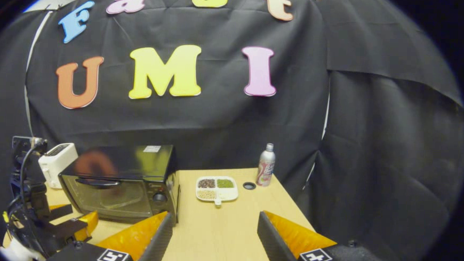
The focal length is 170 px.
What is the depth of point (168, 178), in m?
0.413
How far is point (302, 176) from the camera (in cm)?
96.8
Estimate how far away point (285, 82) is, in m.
0.742
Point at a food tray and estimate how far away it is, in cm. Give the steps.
Pixel: (216, 194)
Endpoints: (196, 191), (237, 191)
Size in pixels = 237 - 196 = 41 px
Physical size ≈ 15.6 cm
Depth = focal length * physical size / size in pixels = 170 * 15.6 / 41 = 64.7 cm
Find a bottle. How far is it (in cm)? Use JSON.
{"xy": [266, 163], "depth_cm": 63.1}
